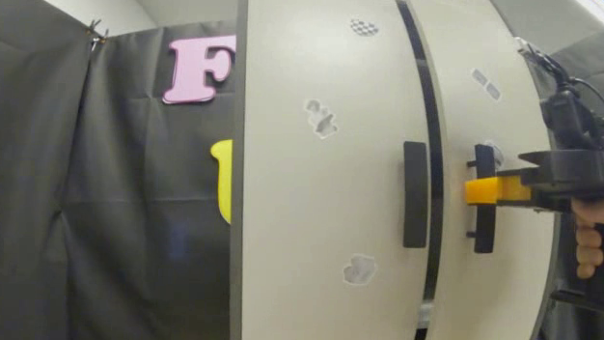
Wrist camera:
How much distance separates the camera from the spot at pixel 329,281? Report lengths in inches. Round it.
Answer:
15 in.
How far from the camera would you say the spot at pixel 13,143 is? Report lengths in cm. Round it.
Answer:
56 cm.
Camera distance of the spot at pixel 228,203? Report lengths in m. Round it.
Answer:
0.89 m.
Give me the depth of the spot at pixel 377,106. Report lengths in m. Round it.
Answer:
0.42 m.
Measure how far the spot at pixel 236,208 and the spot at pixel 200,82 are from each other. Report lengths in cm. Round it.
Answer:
75 cm.
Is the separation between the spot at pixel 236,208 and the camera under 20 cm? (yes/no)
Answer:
No.
